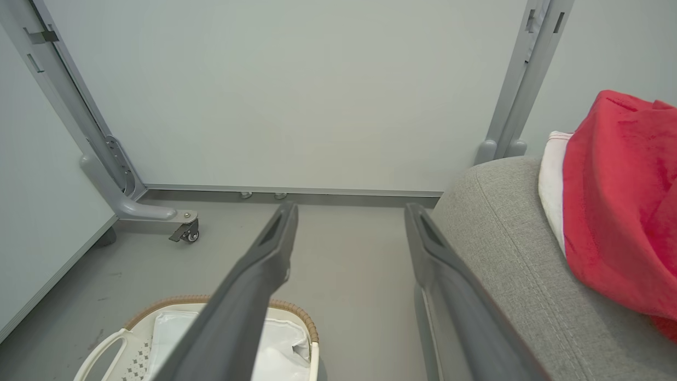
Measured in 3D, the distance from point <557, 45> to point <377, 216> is 54.6 cm.
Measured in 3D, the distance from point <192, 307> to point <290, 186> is 39.8 cm.
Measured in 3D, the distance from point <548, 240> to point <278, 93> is 55.1 cm.
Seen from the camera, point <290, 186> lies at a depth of 75.7 cm.
